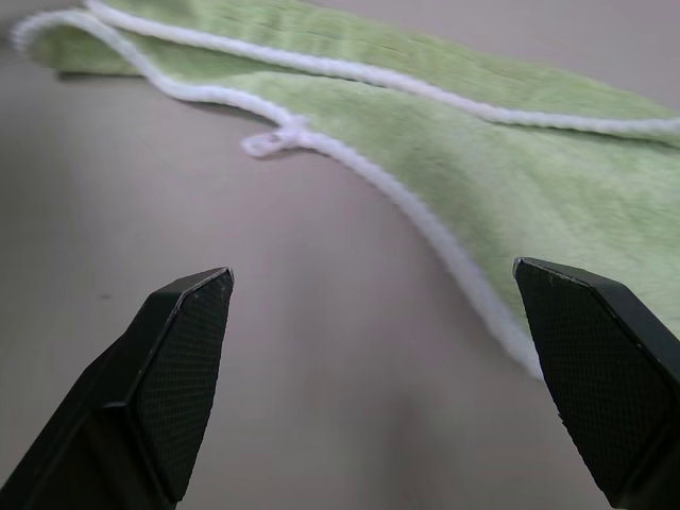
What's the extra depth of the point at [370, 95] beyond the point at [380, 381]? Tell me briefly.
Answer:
Roughly 0.074 m farther from the camera.
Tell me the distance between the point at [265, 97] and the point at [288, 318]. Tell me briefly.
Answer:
About 0.126 m.
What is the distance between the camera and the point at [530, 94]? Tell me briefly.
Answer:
The depth is 0.237 m.
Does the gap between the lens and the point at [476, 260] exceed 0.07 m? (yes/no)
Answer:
yes
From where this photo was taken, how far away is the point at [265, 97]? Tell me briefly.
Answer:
It's 0.219 m away.
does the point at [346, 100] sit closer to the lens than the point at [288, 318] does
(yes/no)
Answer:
no
